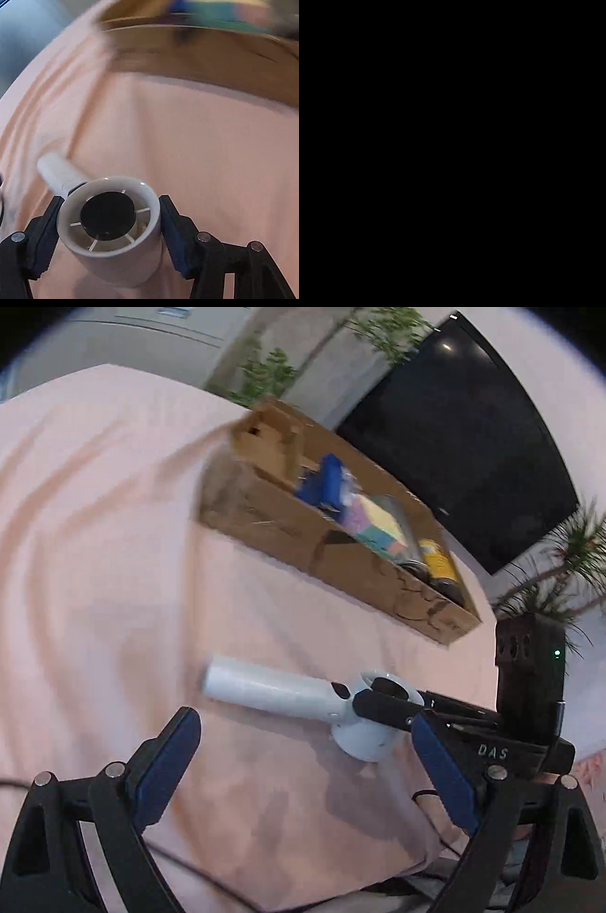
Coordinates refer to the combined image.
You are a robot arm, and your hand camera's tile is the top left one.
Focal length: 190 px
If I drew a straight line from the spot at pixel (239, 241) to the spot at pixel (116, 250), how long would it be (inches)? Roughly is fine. 4 inches
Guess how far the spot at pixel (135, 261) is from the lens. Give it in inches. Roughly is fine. 4 inches
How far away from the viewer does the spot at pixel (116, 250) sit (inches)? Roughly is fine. 3 inches
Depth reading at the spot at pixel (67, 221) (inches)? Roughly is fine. 3 inches
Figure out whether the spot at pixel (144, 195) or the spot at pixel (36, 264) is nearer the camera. the spot at pixel (36, 264)
